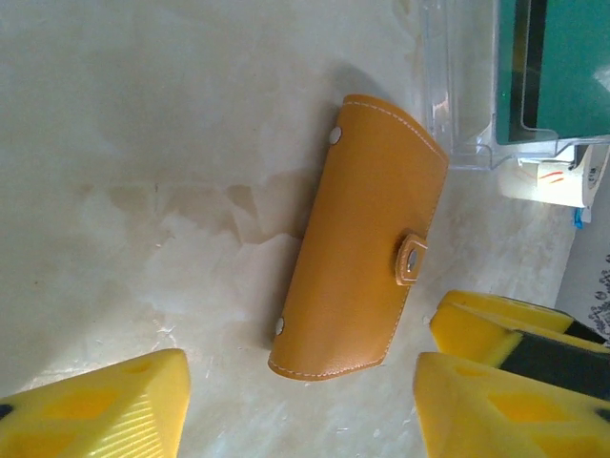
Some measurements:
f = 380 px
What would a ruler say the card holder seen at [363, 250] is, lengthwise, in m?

0.104

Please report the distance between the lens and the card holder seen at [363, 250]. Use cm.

14.1

